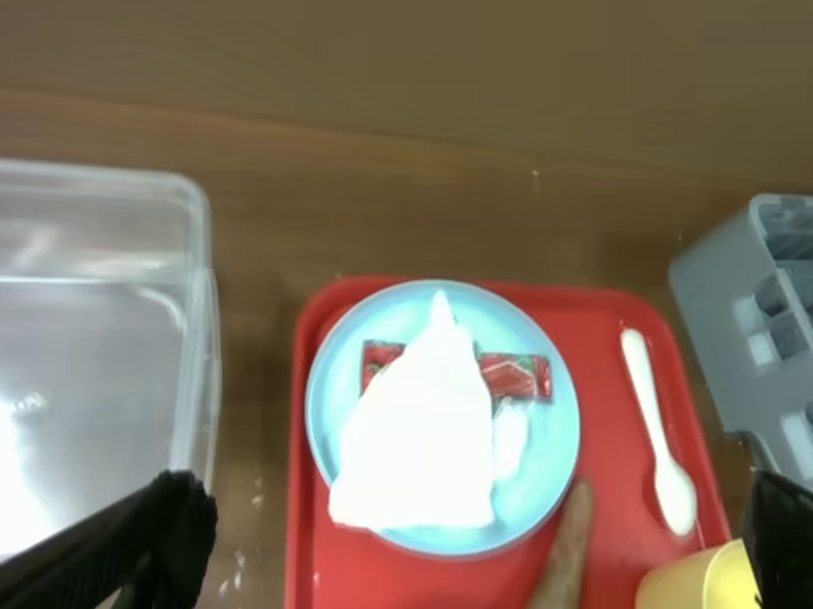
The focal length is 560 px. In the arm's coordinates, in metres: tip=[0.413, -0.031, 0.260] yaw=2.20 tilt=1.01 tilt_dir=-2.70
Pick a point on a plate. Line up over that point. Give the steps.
Plate: at (387, 319)
Where the gripper would land: (342, 588)
Gap right in the image ~ 0.010 m
Gap up in the image ~ 0.171 m
Image right, in the arm's axes = (cos(yaw), sin(yaw)) = (cos(2.20), sin(2.20)) = (-0.589, 0.808)
Image up, in the arm's axes = (-sin(yaw), cos(yaw)) = (-0.808, -0.589)
Move = gap right * image right + gap up * image up = 0.010 * (-0.589, 0.808) + 0.171 * (-0.808, -0.589) = (-0.144, -0.093) m
Goal = tip + move = (0.413, -0.031) + (-0.144, -0.093) = (0.269, -0.124) m
Distance to move = sqrt((-0.144)**2 + (-0.093)**2) = 0.171 m
Already lined up (within 0.02 m)? 0.171 >= 0.02, so no
